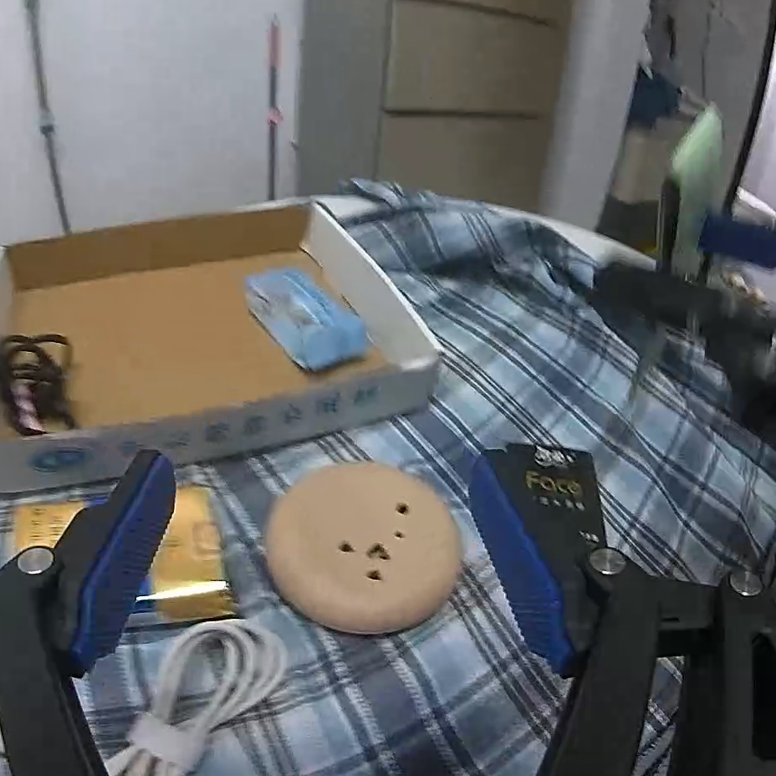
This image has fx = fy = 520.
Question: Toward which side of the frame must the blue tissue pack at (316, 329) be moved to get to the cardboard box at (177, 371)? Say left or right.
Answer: left

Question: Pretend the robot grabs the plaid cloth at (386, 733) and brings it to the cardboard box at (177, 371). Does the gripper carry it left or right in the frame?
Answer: left

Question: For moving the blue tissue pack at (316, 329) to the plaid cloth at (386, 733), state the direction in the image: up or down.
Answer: down

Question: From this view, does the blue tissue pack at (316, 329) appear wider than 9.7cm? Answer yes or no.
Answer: no

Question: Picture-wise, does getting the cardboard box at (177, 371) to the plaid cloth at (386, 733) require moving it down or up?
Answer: down

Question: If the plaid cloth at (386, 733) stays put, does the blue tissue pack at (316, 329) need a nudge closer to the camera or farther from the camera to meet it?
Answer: closer

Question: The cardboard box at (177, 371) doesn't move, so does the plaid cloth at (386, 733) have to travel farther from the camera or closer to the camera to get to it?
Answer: farther

